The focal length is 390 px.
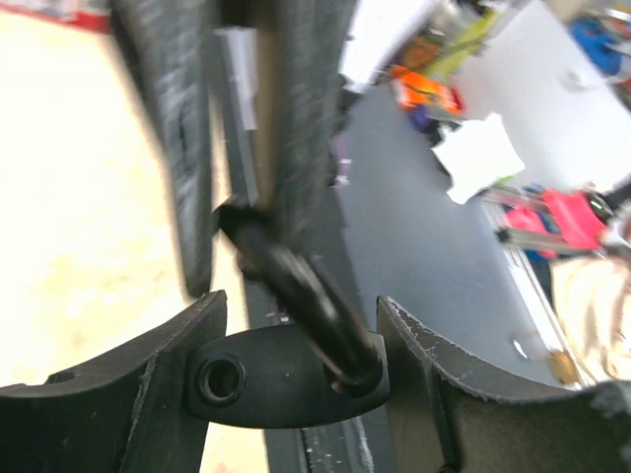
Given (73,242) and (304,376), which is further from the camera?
(73,242)

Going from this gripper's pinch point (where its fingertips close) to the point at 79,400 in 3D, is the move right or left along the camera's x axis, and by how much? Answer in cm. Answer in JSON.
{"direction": "left", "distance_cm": 2.6}

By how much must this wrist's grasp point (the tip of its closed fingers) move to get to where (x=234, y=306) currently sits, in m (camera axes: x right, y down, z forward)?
(-0.080, 0.043, 0.237)

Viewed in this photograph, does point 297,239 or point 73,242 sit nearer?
point 297,239

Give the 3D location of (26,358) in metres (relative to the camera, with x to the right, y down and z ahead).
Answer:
(-0.214, 0.086, 0.275)

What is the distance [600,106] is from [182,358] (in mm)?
2429

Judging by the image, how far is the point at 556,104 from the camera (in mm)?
2078

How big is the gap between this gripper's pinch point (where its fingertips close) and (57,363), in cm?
24.2

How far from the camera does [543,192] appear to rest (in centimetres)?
97.8

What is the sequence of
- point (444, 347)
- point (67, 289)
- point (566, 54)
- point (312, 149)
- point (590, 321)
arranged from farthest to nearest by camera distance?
point (566, 54), point (590, 321), point (67, 289), point (444, 347), point (312, 149)

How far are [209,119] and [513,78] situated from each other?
8.821ft

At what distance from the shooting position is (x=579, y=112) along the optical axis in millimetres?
1988

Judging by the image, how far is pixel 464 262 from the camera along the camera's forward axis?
2.122ft

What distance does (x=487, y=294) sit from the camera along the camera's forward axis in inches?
25.09

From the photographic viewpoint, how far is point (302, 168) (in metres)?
0.06

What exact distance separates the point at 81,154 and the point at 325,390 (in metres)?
0.38

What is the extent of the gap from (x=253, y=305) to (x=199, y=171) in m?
0.35

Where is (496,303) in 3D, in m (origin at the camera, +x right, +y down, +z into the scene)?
(0.292, 0.106, 0.639)

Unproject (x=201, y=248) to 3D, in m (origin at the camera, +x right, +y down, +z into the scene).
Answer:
(-0.020, 0.001, 0.062)

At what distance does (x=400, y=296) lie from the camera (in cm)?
51.8

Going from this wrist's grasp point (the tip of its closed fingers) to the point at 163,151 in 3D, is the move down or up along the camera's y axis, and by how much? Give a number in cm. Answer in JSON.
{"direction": "up", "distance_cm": 3.8}

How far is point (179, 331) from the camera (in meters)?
0.10

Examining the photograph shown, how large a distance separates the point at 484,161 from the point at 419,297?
323mm

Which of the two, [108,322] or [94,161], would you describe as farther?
[94,161]

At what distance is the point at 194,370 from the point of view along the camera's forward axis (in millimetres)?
99

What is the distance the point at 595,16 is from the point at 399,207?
7.294ft

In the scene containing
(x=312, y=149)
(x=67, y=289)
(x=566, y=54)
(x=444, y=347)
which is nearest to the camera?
(x=312, y=149)
